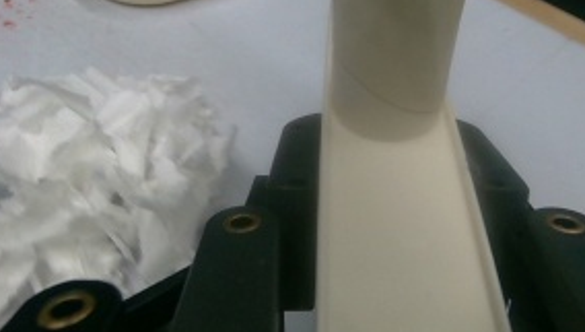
(1) Depth reading at the brush at (400, 234)? Measure in cm. Roughly is fine. Number only.
Solution: 7
(2) The spot at (79, 52) is how far from the camera? Measure in cm. Roughly is fine. Number only.
Solution: 23
(3) Range to the spot at (466, 328)? Measure in cm. Roughly is fine. Number only.
Solution: 6
(4) What's nearer the camera in this picture, the spot at (124, 275) or the spot at (538, 13)?
Solution: spot at (124, 275)
